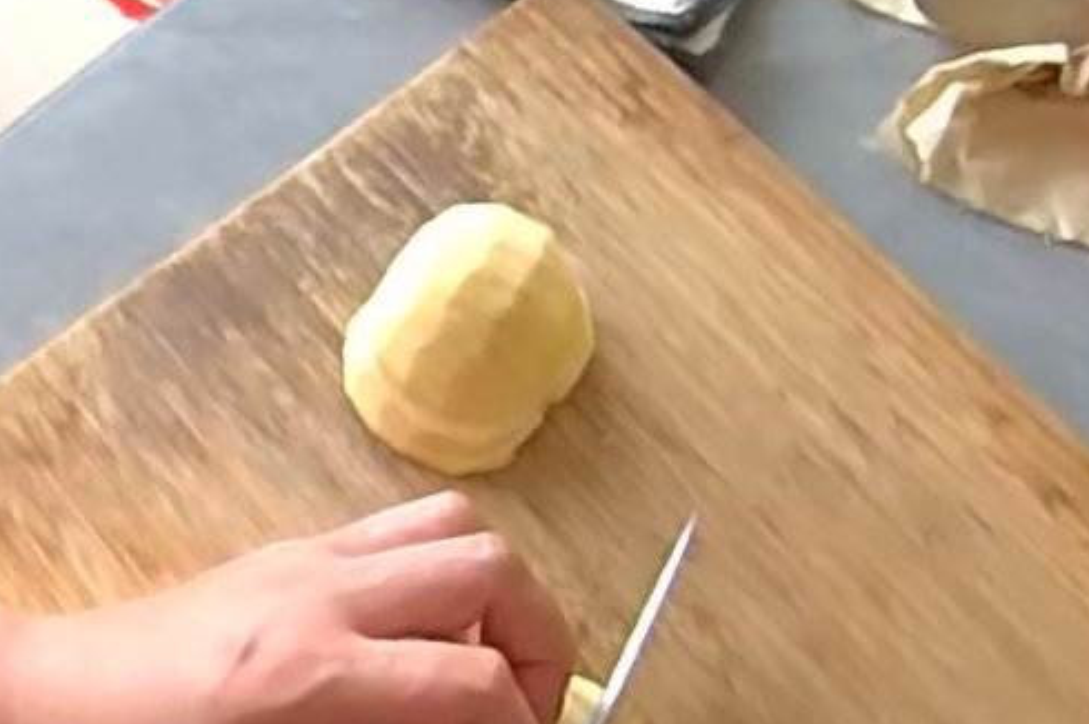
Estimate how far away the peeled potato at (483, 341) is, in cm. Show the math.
Opposite edges: (548, 228), (374, 439)
Real size ~ 7.8 cm
Apparent size = sqrt((548 - 374)**2 + (439 - 228)**2) = 273 px
Focal length ~ 1500 px
Depth = focal length * real size / apparent size = 1500 * 7.8 / 273 = 42.9 cm
